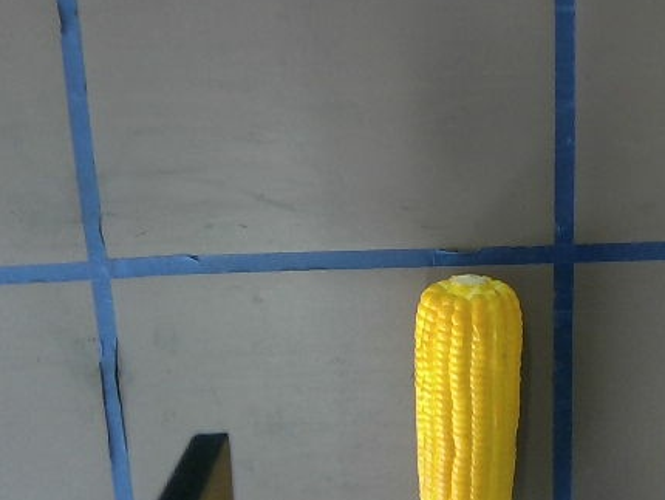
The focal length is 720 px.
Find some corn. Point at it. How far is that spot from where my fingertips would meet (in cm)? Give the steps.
Where the fingertips would meet: at (443, 448), depth ~ 16.0 cm
Corn: at (467, 324), depth ~ 32.6 cm
Forward = object depth - fingertip depth = 32.6 - 16.0 = 16.6 cm
Right of the fingertips ~ 2.4 cm
Down from the fingertips ~ 0.4 cm
Distance = sqrt(forward**2 + right**2 + down**2) = sqrt(16.6**2 + 2.4**2 + 0.4**2) = 16.8 cm
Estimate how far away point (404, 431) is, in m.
0.384
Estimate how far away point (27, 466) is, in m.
0.394
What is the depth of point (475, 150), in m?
0.355
